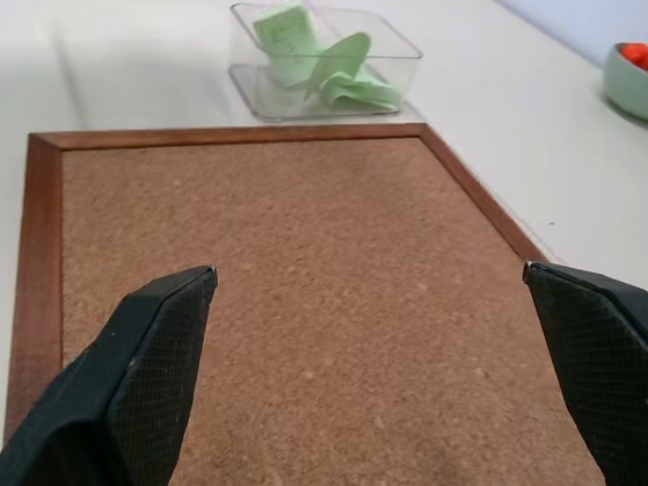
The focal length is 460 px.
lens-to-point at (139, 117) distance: 32 centimetres.
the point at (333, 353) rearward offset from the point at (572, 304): 13 centimetres.
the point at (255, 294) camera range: 23 centimetres.
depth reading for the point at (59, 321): 19 centimetres.
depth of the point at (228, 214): 26 centimetres.
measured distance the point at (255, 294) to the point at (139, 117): 18 centimetres.
